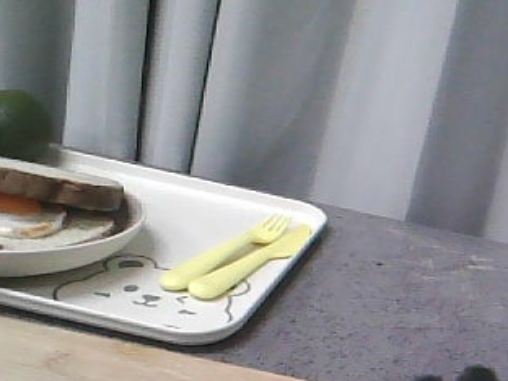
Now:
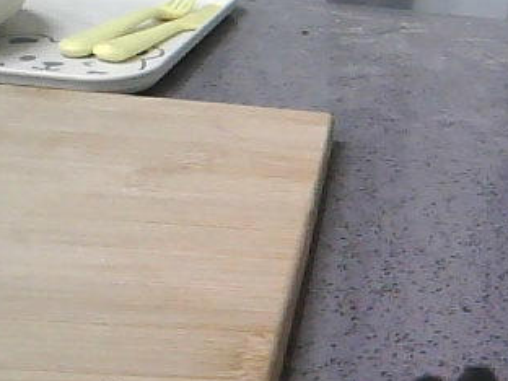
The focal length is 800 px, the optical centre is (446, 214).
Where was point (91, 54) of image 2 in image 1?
[186, 289]
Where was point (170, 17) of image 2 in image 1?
[262, 241]
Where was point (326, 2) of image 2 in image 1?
[405, 222]
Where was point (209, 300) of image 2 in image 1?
out of view
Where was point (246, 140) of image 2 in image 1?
out of view
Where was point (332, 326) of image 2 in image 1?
out of view
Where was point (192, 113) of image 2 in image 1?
out of view
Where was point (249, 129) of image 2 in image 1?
out of view
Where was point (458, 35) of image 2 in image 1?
out of view
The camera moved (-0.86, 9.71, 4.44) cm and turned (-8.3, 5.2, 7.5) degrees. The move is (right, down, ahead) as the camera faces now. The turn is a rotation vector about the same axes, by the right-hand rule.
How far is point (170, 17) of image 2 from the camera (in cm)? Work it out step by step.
Match in image 1: (262, 241)
Lens distortion: small
Without the rotation = (262, 241) rotated by (8.3, -5.2, -7.5) degrees = (181, 154)
Shift in y = 154 - 17 = 137 px
Pixels from centre = 154 - 214 = -60 px
Depth = (focal length * move down - pixels from centre * move ahead) / shift = (800 * 9.71 - (-60) * 4.44) / 137 = (7768 - (-266.4)) / 137 = 8034.4 / 137 = 58.6 cm
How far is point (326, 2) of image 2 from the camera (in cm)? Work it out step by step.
Match in image 1: (405, 222)
Lens distortion: small
Without the rotation = (405, 222) rotated by (8.3, -5.2, -7.5) degrees = (325, 115)
Shift in y = 115 - 2 = 113 px
Pixels from centre = 115 - 214 = -99 px
Depth = (focal length * move down - pixels from centre * move ahead) / shift = (800 * 9.71 - (-99) * 4.44) / 113 = (7768 - (-439.56)) / 113 = 8207.56 / 113 = 72.6 cm
